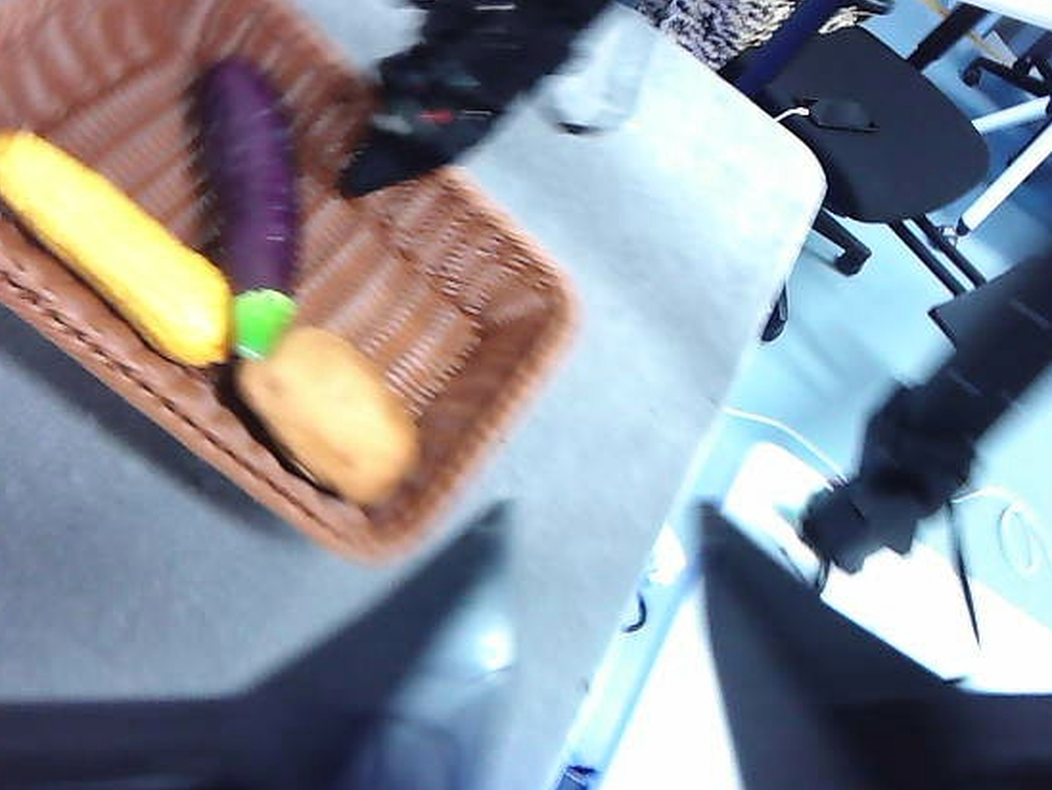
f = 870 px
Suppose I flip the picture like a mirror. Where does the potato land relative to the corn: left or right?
left
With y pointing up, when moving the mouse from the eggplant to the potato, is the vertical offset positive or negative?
negative
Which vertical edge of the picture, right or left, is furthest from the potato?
right
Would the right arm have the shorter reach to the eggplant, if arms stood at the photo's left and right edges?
no
